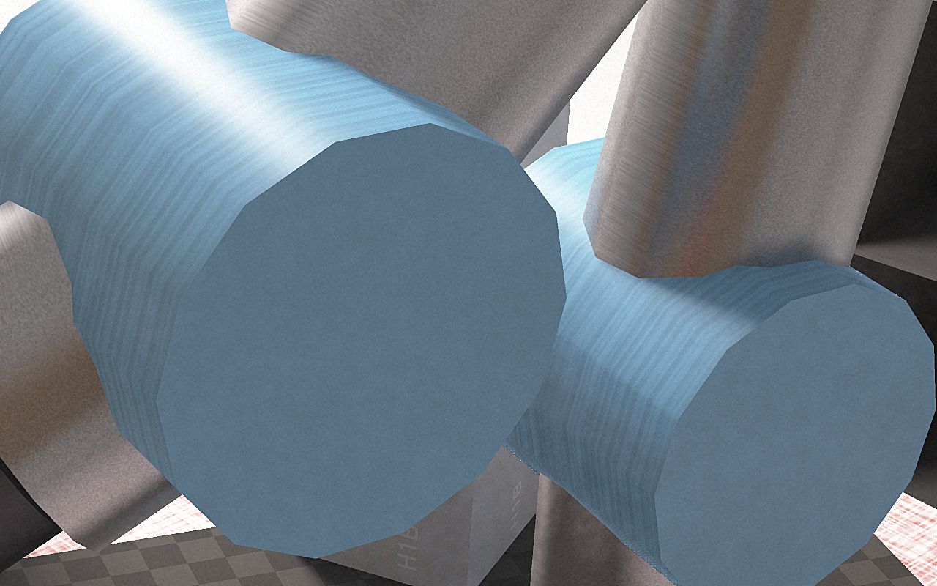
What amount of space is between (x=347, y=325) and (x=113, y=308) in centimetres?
5.1

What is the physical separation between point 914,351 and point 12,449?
0.985 ft

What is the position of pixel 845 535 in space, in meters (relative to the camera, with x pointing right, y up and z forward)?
(0.114, -0.073, 0.784)

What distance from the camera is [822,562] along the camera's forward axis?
2.570 ft

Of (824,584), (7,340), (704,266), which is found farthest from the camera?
(824,584)

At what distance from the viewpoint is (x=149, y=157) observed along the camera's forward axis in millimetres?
567

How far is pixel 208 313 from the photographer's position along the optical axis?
1.792ft

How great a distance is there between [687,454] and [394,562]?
295mm

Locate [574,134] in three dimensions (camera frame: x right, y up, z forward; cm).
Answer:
(12.9, 19.3, 315.1)

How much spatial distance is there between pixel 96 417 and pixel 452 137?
0.336ft

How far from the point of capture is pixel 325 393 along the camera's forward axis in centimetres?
57.4

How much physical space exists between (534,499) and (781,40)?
36.9 cm

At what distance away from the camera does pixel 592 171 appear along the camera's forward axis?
0.795m

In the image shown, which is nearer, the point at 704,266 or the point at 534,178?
the point at 704,266

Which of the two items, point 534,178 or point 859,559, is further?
point 859,559

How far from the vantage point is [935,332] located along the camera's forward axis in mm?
2589

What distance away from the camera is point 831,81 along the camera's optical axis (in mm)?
725

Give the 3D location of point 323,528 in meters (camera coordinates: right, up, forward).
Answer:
(-0.033, -0.054, 0.591)

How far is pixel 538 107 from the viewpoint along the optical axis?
615 mm

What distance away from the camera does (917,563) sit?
104.1cm

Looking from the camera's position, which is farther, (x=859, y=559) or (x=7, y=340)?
(x=859, y=559)

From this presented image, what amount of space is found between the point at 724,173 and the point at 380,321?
0.189m

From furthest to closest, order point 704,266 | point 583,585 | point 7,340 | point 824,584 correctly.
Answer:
1. point 824,584
2. point 583,585
3. point 704,266
4. point 7,340
